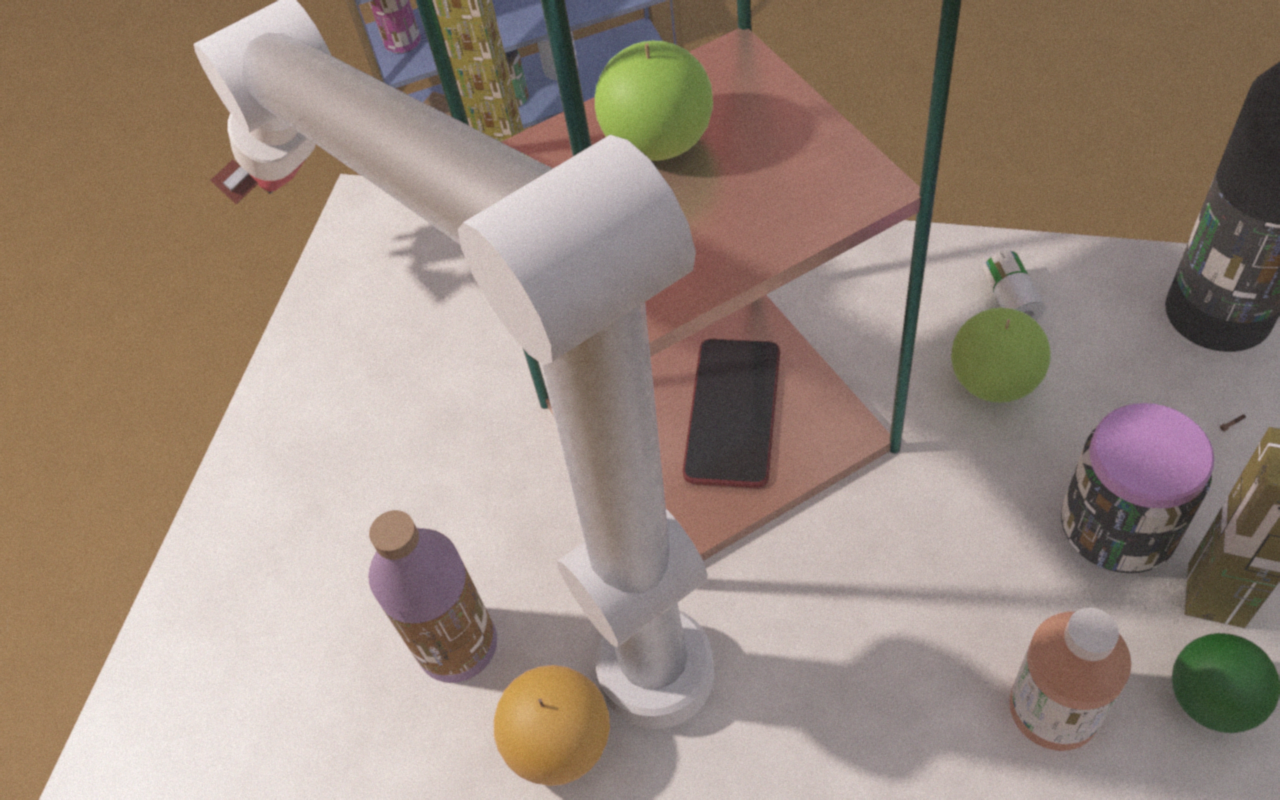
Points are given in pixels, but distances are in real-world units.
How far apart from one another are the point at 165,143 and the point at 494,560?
168.5 centimetres

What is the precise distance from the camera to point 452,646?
0.86 m

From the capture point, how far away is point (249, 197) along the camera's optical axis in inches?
86.72

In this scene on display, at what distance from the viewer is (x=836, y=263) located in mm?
1108

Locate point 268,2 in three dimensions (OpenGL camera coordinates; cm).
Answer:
(-78.7, 84.3, -253.8)

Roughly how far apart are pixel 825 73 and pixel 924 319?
1.29m

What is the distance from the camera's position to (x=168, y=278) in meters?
2.11

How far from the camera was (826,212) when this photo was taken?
0.75 meters

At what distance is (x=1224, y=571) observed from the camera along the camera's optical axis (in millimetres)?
818

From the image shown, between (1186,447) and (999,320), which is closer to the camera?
(1186,447)

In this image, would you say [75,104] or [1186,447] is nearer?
[1186,447]

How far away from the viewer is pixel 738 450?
978mm

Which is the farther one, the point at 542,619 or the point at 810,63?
the point at 810,63

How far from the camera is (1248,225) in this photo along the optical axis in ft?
2.94

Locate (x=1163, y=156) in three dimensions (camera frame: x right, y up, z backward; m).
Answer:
(0.885, 0.412, -2.024)

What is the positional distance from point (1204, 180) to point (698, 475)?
1414 millimetres

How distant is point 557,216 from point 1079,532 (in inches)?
23.50
